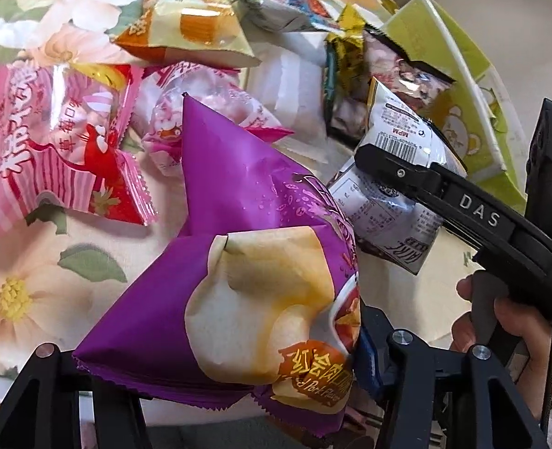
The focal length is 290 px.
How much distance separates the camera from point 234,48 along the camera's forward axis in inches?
6.74

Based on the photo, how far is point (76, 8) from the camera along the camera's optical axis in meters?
0.15

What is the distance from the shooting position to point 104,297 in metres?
0.14

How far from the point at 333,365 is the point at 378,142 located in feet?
0.48

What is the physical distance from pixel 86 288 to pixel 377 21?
111.3 cm

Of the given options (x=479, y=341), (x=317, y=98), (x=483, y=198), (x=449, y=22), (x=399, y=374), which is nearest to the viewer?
(x=399, y=374)

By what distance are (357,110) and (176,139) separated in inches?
6.92

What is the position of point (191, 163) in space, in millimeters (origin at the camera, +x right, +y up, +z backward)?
(-29, 21, -92)

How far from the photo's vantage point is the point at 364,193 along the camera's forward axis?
0.578ft

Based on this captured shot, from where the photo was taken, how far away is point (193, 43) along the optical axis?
0.519 ft

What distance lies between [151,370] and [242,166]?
0.215ft

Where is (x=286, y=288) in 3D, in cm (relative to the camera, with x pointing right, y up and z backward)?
(0.3, -1.7, -7.4)

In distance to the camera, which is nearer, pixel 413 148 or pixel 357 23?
pixel 413 148

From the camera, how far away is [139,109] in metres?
0.14

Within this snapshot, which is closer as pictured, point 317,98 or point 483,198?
point 483,198

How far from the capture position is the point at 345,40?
9.18 inches

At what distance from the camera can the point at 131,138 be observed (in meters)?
0.17

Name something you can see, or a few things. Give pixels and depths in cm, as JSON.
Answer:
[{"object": "pink strawberry bag", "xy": [52, 153], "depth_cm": 9.1}, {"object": "pink candy bag", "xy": [191, 120], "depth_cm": 9.5}, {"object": "yellow cake bag", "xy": [191, 28], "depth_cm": 15.2}, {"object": "purple snack bag", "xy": [246, 269], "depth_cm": 7.1}]
